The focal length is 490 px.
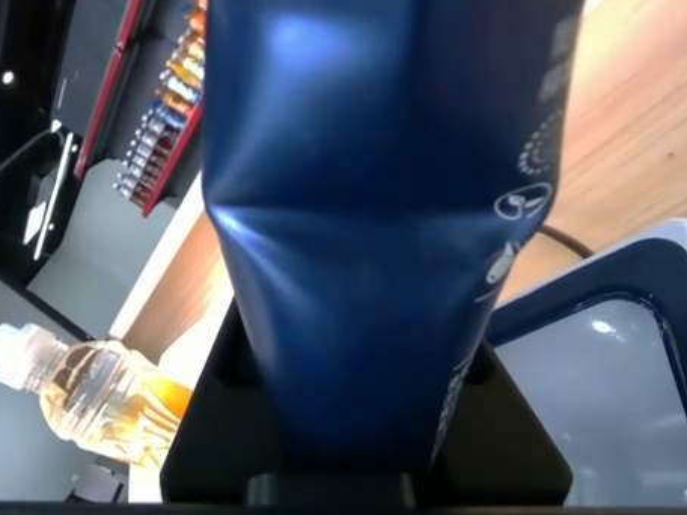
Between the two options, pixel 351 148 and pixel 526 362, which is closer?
pixel 351 148

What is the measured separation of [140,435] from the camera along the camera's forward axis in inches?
12.11

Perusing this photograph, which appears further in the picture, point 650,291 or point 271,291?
point 650,291

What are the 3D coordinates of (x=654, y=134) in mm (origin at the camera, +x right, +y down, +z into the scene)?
(156, -62, 262)

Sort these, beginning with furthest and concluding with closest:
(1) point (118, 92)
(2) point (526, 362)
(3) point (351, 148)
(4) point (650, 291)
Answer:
(1) point (118, 92) → (2) point (526, 362) → (4) point (650, 291) → (3) point (351, 148)

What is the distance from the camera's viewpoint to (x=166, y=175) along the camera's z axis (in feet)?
6.906

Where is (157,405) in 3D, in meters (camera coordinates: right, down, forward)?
(-0.123, 0.098, 0.316)

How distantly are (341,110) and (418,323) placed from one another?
0.024 meters

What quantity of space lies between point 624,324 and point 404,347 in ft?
0.331

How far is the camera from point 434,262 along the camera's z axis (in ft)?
0.164

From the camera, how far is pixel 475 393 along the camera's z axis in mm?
81

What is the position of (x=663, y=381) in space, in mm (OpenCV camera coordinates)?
(72, 28, 118)

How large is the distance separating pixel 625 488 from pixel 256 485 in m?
0.092

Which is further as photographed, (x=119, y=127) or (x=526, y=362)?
(x=119, y=127)

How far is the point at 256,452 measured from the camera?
0.069 metres

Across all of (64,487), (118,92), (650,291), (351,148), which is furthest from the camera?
(118,92)

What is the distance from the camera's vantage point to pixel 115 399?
302 mm

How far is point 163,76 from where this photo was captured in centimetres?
200.5

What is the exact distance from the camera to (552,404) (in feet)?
0.462

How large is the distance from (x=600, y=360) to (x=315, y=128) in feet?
0.391

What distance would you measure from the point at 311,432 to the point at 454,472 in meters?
0.021

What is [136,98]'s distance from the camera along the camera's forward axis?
205.9 centimetres
